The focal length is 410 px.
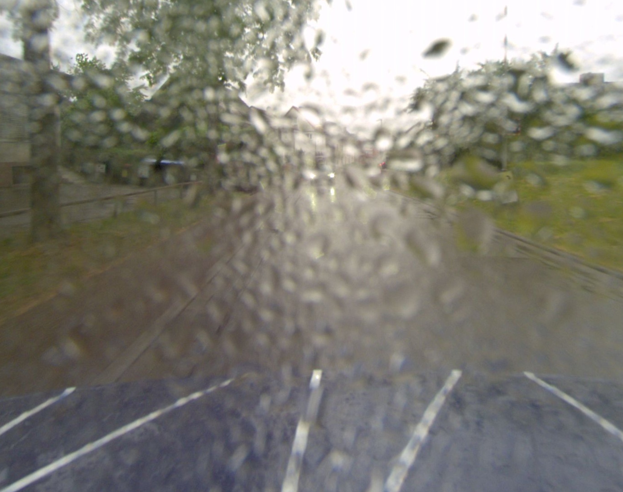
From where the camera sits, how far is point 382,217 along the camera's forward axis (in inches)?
494

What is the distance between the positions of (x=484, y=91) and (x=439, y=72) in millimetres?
3863

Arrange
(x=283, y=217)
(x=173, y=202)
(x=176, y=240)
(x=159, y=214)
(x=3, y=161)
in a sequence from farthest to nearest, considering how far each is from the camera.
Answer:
(x=3, y=161), (x=173, y=202), (x=283, y=217), (x=159, y=214), (x=176, y=240)

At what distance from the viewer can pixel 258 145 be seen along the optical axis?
21.7m

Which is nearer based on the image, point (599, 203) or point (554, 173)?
point (599, 203)

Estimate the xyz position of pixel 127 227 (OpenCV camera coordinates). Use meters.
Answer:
(-4.15, -0.45, 9.52)

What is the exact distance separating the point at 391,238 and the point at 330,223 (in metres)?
2.48

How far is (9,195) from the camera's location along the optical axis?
1522 centimetres

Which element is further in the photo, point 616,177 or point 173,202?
point 173,202

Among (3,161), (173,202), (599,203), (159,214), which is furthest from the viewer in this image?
(3,161)

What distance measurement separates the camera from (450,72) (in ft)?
61.6

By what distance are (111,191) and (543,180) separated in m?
17.7

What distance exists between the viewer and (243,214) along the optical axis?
43.4ft

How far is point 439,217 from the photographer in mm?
12662

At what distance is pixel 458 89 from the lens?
628 inches

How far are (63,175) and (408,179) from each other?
1920cm

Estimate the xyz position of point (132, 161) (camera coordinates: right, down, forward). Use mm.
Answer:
(-9676, -4560, 22037)

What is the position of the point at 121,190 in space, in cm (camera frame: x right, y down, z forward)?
(-872, -257, 1902)

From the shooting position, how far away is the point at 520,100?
15.7 meters

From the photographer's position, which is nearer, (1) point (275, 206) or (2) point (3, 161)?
(1) point (275, 206)

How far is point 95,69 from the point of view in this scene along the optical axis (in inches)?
1269

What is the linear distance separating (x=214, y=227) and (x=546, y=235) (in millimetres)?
7859

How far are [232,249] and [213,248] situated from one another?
0.42 metres
